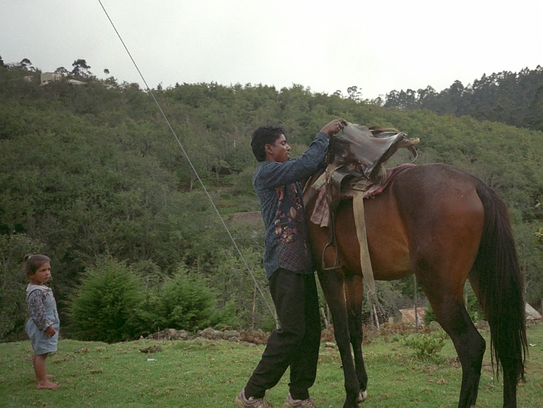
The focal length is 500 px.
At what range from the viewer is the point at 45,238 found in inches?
1190

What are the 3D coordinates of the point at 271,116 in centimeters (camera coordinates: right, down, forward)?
(-4, -1134, 6456)

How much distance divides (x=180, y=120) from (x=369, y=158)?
60.9 metres

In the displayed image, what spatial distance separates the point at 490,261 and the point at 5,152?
36.9 m

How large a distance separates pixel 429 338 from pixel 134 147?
42.4 m

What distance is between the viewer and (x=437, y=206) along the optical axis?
119 inches

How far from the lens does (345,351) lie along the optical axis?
139 inches

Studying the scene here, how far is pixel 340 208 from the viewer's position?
3.45 m

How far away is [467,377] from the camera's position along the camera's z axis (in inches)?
120

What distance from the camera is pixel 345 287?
390 centimetres

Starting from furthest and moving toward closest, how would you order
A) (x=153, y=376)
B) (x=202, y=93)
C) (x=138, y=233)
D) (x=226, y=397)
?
(x=202, y=93), (x=138, y=233), (x=153, y=376), (x=226, y=397)

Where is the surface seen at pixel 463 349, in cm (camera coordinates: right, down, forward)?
(116, 88, 302)

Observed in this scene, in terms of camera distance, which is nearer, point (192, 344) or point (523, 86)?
point (192, 344)

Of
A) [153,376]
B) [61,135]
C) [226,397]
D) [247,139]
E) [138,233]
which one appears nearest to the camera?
[226,397]

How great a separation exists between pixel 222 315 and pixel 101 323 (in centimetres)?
307

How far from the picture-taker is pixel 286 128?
5556 cm

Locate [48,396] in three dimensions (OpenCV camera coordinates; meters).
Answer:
(-1.96, 1.69, 4.37)

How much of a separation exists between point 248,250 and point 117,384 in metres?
20.5

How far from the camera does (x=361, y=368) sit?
396 centimetres

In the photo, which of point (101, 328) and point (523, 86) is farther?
point (523, 86)

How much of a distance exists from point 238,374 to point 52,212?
3039cm

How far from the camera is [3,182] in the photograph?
3086 cm

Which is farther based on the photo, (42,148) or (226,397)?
(42,148)
